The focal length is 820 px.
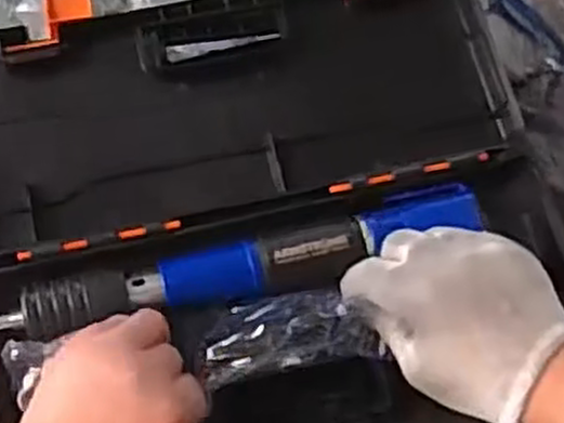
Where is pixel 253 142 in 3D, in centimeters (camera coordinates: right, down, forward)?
(-1.9, -4.4, 52.3)

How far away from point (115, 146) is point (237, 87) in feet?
0.28

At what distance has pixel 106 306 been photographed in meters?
0.46

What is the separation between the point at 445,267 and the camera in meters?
0.43

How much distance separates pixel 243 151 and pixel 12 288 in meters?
0.17

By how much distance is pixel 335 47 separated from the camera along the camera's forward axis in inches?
21.02

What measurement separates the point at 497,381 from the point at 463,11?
256mm

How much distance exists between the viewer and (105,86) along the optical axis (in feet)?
1.69

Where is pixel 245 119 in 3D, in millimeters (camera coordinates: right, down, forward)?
(-25, -59, 523)

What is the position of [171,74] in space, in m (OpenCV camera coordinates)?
(-0.072, -0.089, 0.520)

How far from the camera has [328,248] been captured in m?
0.49

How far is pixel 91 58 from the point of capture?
511 millimetres

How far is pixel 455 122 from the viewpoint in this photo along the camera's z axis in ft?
1.78

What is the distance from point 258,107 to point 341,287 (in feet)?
0.41

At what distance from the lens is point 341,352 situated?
19.47 inches

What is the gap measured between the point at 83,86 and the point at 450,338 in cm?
26.5

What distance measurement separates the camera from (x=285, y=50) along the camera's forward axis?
1.729 ft
